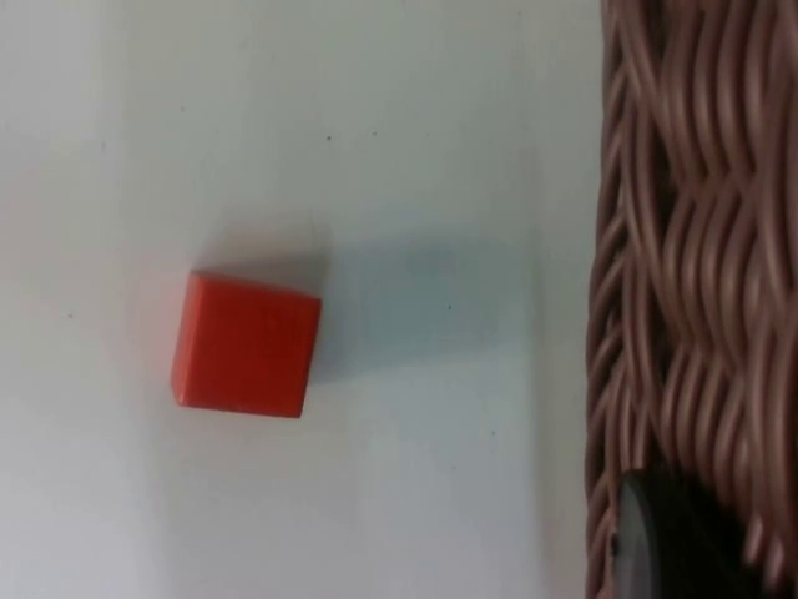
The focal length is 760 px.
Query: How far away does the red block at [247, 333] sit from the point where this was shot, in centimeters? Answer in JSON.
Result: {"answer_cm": 18.0}
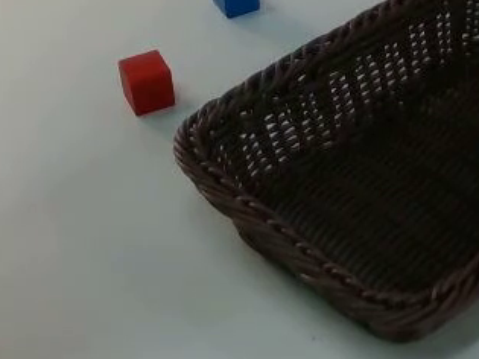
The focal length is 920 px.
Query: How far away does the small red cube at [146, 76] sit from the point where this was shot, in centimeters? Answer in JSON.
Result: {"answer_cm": 61.8}
